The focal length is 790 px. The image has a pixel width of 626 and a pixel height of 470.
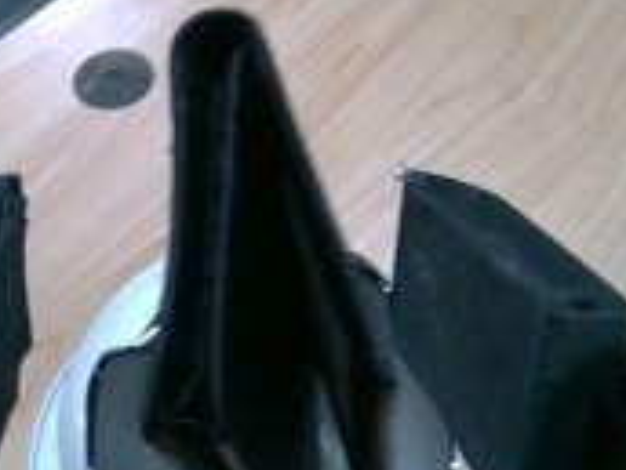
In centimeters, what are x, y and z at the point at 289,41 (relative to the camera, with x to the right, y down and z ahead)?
(-1.5, -11.6, 47.9)

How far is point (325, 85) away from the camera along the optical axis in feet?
1.512

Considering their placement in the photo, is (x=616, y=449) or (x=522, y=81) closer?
(x=616, y=449)

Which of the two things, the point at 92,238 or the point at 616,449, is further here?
the point at 92,238

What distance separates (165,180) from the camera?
0.418m

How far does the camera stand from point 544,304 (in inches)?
3.08

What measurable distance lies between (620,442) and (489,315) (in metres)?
0.016

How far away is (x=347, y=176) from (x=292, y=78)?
0.076 m

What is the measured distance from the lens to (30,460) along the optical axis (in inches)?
12.77

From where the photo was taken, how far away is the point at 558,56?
48.1 centimetres

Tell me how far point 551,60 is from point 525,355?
42.8 centimetres

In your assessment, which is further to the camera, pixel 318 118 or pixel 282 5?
pixel 282 5

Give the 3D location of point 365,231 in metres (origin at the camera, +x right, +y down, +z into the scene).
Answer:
(0.024, -0.002, 0.410)

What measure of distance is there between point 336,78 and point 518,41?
0.107 m

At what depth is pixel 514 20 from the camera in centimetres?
49.6

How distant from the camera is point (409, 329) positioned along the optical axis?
10.6 centimetres

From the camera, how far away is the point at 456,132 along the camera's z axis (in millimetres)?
447

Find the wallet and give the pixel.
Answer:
[252,282]
